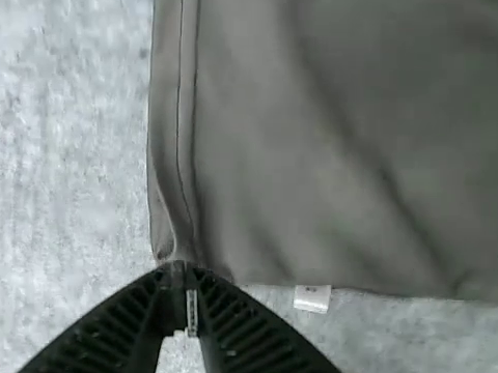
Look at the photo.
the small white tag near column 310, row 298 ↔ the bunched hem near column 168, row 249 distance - 7.1 centimeters
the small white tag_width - 1.7 centimeters
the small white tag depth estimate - 22.2 centimeters
